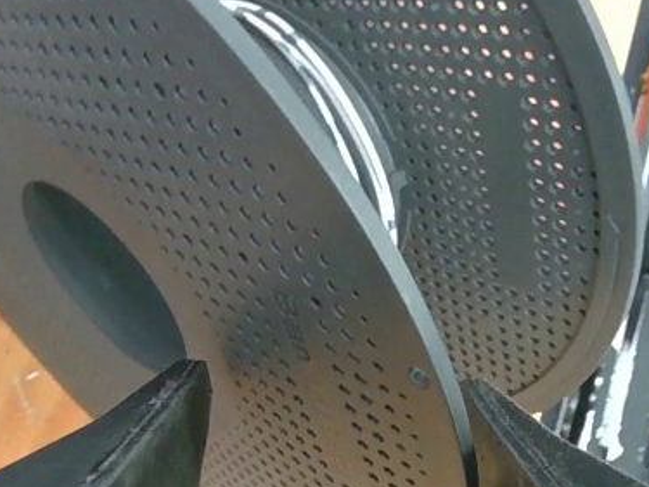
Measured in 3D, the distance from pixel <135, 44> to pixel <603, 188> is 9.2 cm.
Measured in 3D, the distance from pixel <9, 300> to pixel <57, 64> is 10.7 cm.
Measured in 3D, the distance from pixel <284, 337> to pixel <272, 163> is 3.3 cm.
